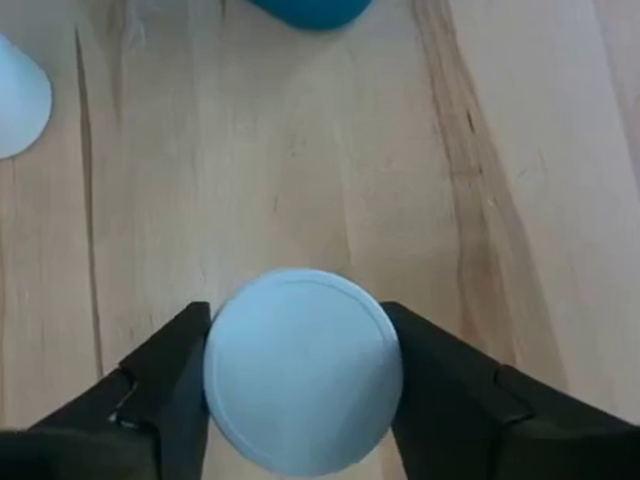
<question>I'd like the distance from the camera to the spot at pixel <100, 230>.</question>
<answer>16.4 cm</answer>
<question>I'd like the distance from the camera to the spot at pixel <410, 51>.</question>
<answer>17.2 cm</answer>
<question>I'd like the distance from the camera to the spot at pixel <499, 223>.</question>
<answer>16.3 cm</answer>
<question>I'd like the distance from the camera to the spot at pixel <576, 414>.</question>
<answer>6.6 cm</answer>
<question>I'd like the distance from the camera to the spot at pixel <508, 168>.</question>
<answer>16.5 cm</answer>
<question>I'd like the distance from the camera to the spot at pixel <214, 23>.</question>
<answer>17.4 cm</answer>
<question>please estimate depth for the spot at pixel <442, 216></question>
<answer>16.4 cm</answer>
